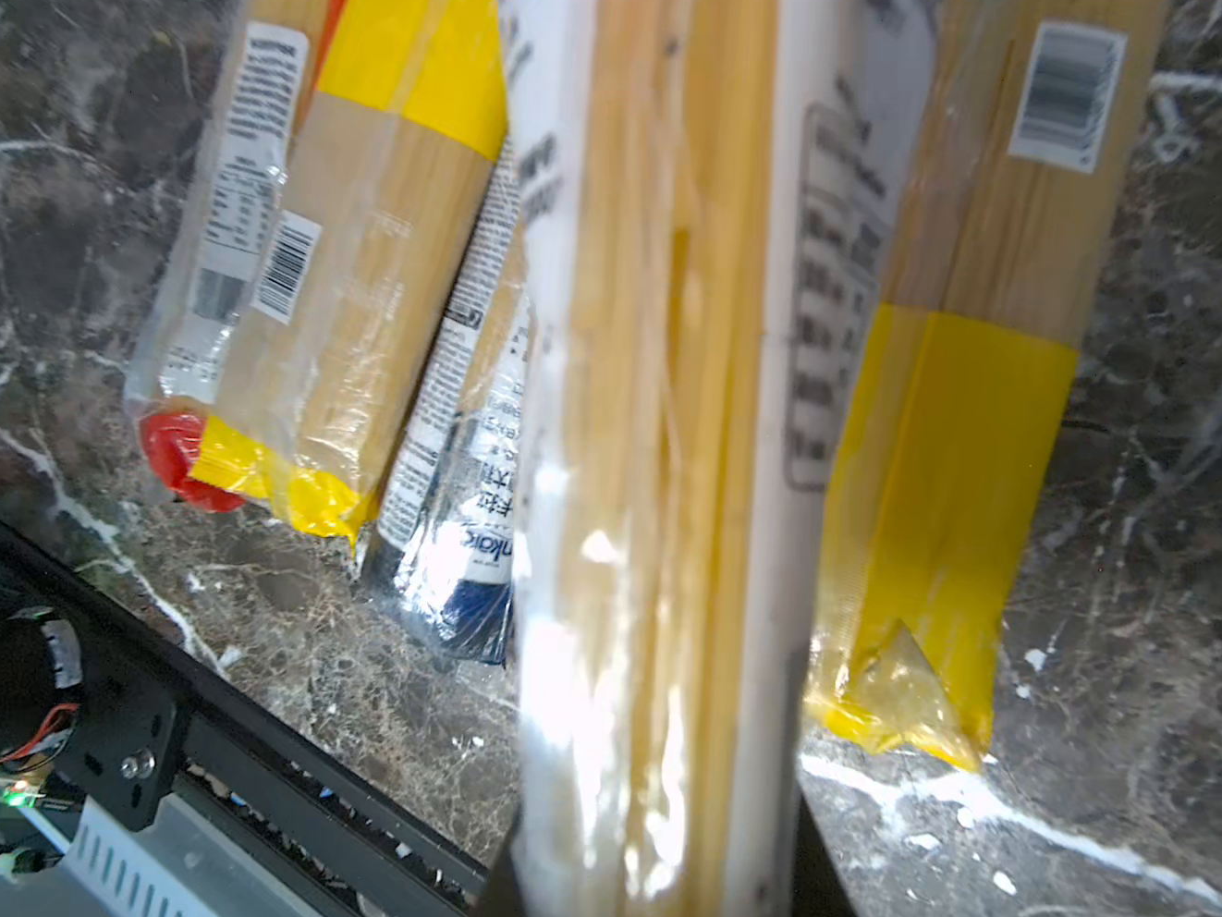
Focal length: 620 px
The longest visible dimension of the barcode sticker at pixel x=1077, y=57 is 39 millimeters.
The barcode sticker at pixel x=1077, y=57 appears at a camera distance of 182 millimeters.
